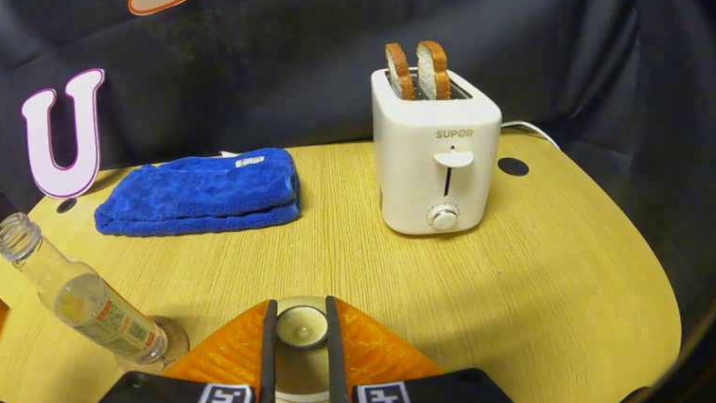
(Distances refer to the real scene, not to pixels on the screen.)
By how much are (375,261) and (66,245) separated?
0.496m

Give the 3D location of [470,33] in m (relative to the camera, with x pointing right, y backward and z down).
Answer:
(0.208, -0.414, -0.310)

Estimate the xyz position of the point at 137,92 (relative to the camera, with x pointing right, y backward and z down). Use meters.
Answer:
(-0.415, -0.427, -0.234)

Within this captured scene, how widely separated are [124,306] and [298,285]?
0.581ft

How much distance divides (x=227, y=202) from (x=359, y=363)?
1.096ft

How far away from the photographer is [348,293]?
0.295 metres

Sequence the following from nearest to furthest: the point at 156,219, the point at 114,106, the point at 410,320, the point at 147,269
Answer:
1. the point at 410,320
2. the point at 147,269
3. the point at 156,219
4. the point at 114,106

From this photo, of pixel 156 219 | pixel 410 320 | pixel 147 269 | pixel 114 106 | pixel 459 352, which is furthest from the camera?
pixel 114 106

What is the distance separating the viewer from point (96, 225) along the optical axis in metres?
0.345

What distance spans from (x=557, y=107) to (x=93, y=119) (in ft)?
3.096

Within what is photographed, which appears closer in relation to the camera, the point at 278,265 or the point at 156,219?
the point at 278,265

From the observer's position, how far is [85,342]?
0.651 ft

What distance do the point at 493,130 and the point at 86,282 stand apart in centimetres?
36.6

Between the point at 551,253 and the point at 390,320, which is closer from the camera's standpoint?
the point at 390,320

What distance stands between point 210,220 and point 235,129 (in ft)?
0.815

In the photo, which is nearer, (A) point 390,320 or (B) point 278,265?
(A) point 390,320

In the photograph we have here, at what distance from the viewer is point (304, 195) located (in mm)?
439

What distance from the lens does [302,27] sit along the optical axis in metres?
0.403

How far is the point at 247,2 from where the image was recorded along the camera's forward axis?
0.354 metres

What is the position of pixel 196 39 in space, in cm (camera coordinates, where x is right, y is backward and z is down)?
(-26.3, -38.5, -31.0)

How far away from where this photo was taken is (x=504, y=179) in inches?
17.34

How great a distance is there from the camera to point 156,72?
16.22 inches

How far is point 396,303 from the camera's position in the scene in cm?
28.2
